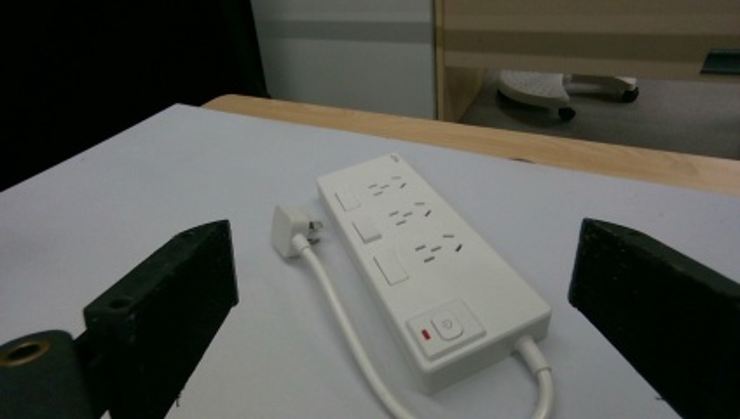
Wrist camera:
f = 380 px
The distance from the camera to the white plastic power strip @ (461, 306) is 0.225 metres.
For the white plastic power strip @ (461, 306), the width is 0.086 metres.
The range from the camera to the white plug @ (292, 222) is 0.291 metres.
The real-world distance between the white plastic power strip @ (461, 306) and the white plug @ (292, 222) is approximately 0.140 metres.
